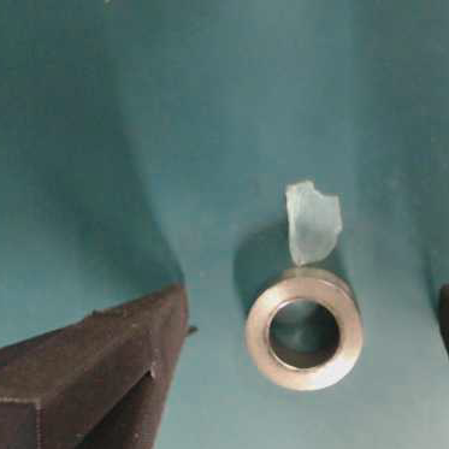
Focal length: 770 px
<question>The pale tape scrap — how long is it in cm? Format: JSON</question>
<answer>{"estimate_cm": 1.7}</answer>
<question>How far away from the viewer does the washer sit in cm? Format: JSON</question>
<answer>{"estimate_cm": 16.4}</answer>
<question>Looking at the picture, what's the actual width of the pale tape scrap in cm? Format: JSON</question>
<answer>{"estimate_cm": 1.1}</answer>
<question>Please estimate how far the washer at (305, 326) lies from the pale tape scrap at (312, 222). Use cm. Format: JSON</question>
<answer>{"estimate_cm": 2.3}</answer>
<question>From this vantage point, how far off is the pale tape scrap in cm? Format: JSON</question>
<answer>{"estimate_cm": 15.7}</answer>
